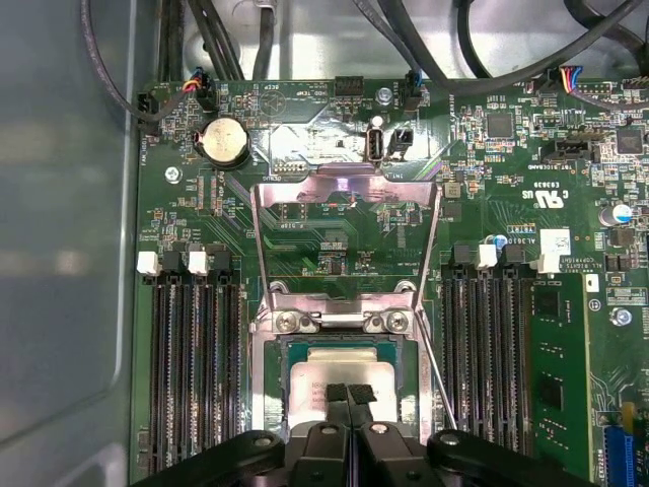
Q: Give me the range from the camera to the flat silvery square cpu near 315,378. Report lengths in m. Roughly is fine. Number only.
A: 0.16
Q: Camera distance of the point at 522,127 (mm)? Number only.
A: 180
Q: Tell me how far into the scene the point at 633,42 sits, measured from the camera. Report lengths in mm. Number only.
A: 178
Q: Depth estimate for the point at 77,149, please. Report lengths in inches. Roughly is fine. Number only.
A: 6
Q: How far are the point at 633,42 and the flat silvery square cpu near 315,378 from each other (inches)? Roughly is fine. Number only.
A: 8
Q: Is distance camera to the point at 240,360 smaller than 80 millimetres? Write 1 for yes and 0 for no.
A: 0
